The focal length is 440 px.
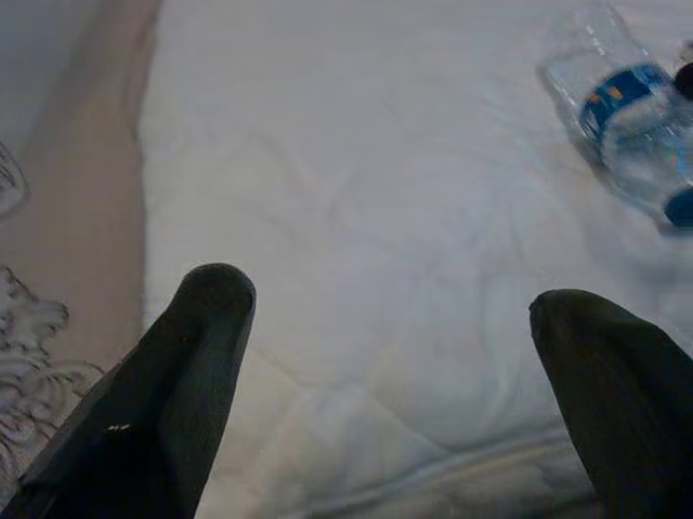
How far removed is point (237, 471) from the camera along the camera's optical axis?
0.250 meters

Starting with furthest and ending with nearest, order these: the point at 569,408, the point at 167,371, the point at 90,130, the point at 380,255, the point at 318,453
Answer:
the point at 90,130 → the point at 380,255 → the point at 318,453 → the point at 569,408 → the point at 167,371

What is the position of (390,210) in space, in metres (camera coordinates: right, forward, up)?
(0.030, 0.327, 0.036)

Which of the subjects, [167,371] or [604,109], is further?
[604,109]

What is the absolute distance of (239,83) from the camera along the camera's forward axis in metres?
0.469

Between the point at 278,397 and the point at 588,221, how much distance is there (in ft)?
0.773

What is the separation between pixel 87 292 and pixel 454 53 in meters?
0.391

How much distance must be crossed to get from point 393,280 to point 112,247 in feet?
0.693

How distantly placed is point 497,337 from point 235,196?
0.749ft

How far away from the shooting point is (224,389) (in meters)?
0.086

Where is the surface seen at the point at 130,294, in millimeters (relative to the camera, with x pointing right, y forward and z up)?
(-155, 311, -25)

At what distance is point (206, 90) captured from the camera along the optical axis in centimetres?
47.2

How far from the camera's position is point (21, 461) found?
0.681 ft

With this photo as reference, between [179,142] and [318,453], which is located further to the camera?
[179,142]

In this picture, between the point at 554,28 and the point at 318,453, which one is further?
the point at 554,28

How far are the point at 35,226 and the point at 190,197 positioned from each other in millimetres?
110

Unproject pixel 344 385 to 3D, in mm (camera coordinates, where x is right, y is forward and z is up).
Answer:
(-3, 263, -75)

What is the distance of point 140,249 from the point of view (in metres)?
0.342

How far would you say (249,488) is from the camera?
0.249 meters

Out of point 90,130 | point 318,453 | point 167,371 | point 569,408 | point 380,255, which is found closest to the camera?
point 167,371

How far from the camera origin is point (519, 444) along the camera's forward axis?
28.3 centimetres

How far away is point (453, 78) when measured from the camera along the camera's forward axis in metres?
0.416

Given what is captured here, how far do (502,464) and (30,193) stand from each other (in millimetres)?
383
